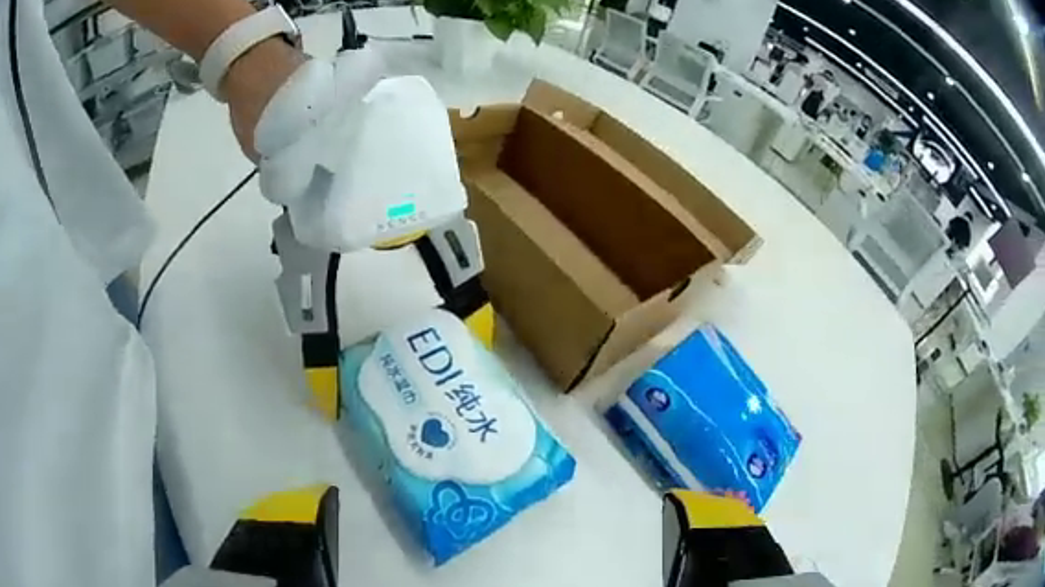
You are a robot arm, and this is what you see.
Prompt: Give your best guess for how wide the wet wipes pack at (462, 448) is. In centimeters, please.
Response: 8.9 cm.

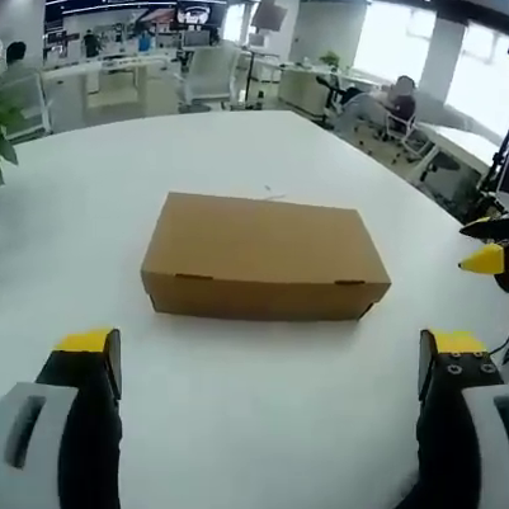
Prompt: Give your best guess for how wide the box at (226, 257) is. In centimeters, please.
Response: 16.8 cm.

